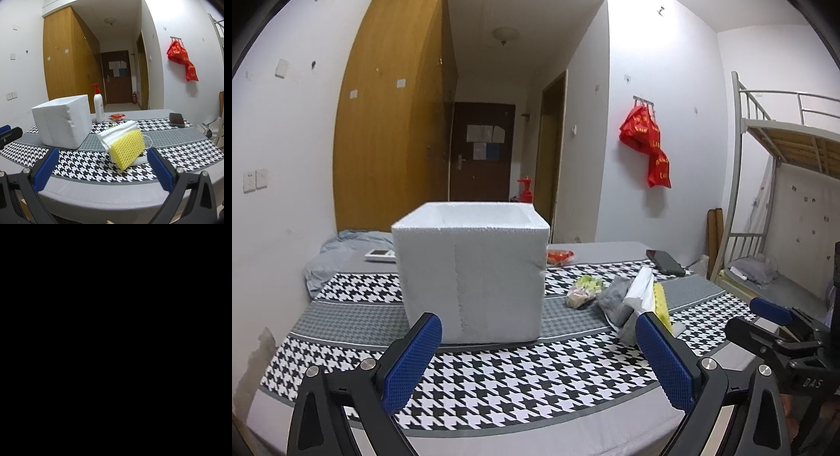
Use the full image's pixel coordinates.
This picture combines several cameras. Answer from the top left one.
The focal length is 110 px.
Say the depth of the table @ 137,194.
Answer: 0.5 feet
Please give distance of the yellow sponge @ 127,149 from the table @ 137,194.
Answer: 0.4 feet
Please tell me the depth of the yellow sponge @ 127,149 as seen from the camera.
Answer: 0.8 feet
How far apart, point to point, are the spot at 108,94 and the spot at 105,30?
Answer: 8.0 feet
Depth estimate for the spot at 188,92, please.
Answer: 4.2 feet
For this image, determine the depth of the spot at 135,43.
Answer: 8.6 feet
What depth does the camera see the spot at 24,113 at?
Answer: 3.5 feet
